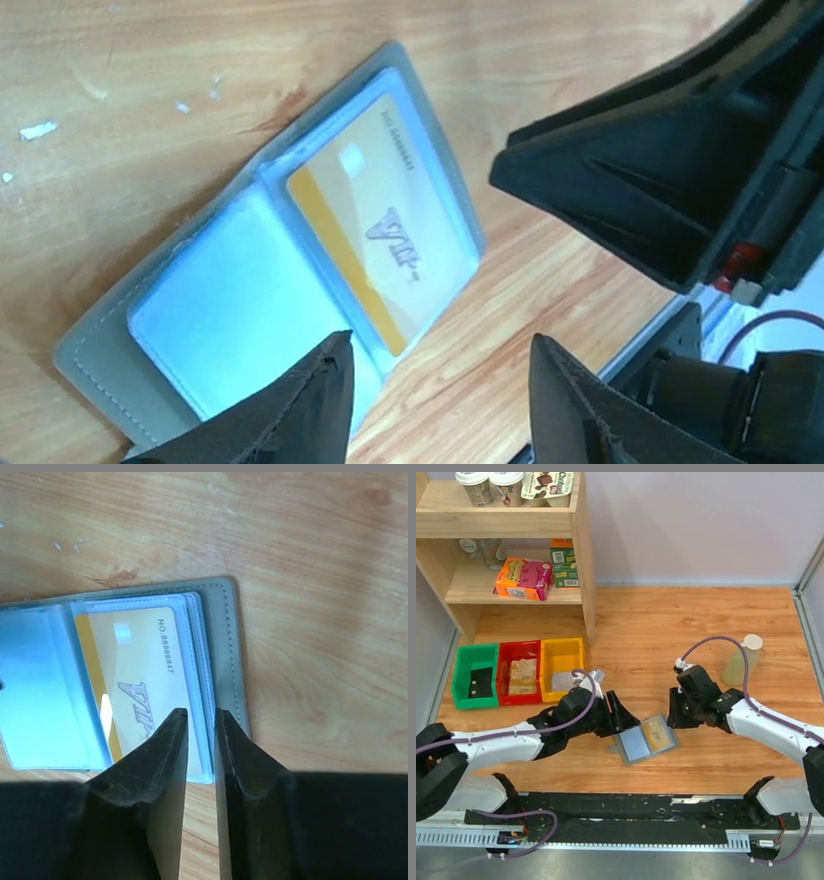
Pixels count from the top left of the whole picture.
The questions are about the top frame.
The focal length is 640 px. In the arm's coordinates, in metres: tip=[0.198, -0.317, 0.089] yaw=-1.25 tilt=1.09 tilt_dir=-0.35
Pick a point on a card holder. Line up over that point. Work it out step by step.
Card holder: pixel (127, 355)
Spot straight below the gripper: (267, 309)
Offset right in the image ≈ -0.042 m
Offset up in the image ≈ -0.006 m
Image right, in the arm's axes = (cos(yaw), sin(yaw)) = (cos(-1.25), sin(-1.25)) = (0.315, -0.949)
Image up, in the arm's axes = (-sin(yaw), cos(yaw)) = (0.949, 0.315)
Move = offset right * image right + offset up * image up = -0.042 * (0.315, -0.949) + (-0.006) * (0.949, 0.315) = (-0.019, 0.038) m
Goal = tip + move = (0.198, -0.317) + (-0.019, 0.038) = (0.179, -0.279) m
Length of the move = sqrt((-0.019)^2 + 0.038^2) = 0.042 m
Lined up before moving (within 0.02 m)? 0.042 >= 0.02, so no
